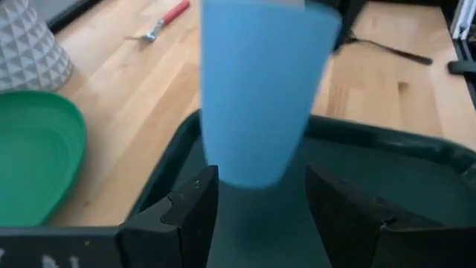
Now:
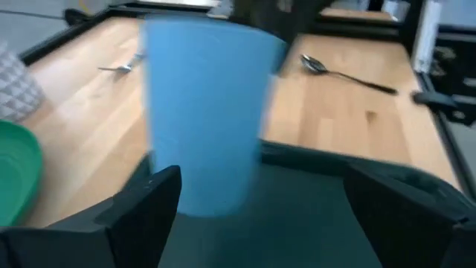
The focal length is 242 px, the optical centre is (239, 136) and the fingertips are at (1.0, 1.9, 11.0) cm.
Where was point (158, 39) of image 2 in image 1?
[214, 18]
